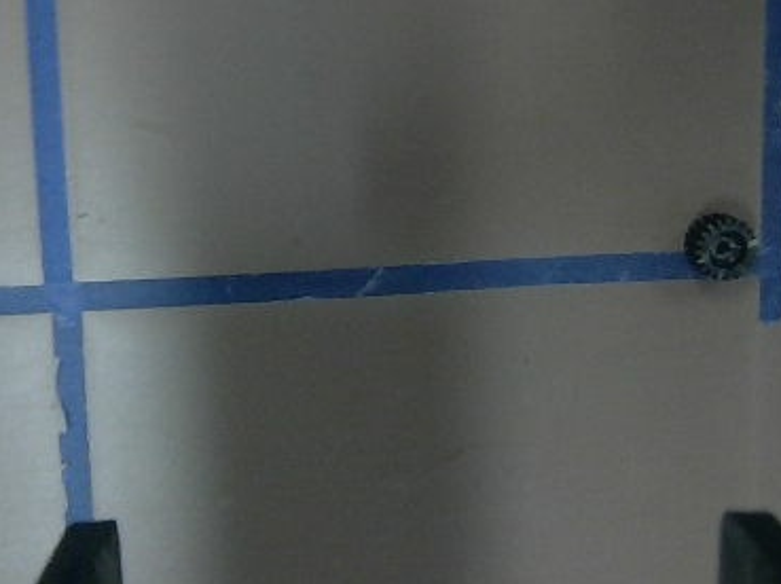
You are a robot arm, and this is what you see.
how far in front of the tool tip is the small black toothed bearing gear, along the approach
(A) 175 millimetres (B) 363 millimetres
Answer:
A
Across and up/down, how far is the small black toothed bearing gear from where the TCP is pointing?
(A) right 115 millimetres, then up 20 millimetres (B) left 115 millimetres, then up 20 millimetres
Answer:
A
